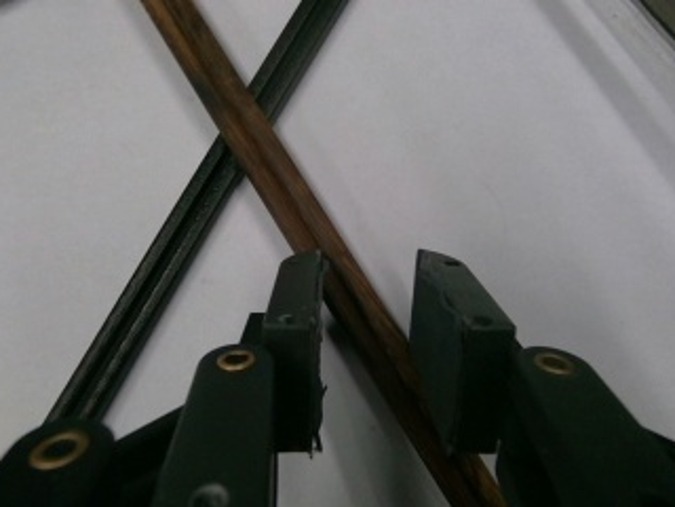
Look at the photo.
Q1. I need to know which of the point at (429, 448) and the point at (102, 113) is farther from the camera.
(A) the point at (429, 448)
(B) the point at (102, 113)
A1. B

Q2. I need to know which of the point at (13, 246) and the point at (543, 389) is farther from the camera.
(A) the point at (543, 389)
(B) the point at (13, 246)
A2. B

Q3. Judging from the image, how far is the point at (102, 113) from the point at (534, 186)?
(A) 11.2 inches
(B) 5.1 inches
(C) 7.6 inches
(D) 3.4 inches
A3. B

Q4. Depth to the point at (534, 186), please.
(A) 3.2 inches
(B) 5.0 inches
A4. B

Q5. distance the point at (13, 246) and the point at (142, 189)
(A) 1.5 inches
(B) 0.9 inches
(C) 2.4 inches
(D) 3.8 inches
A5. A

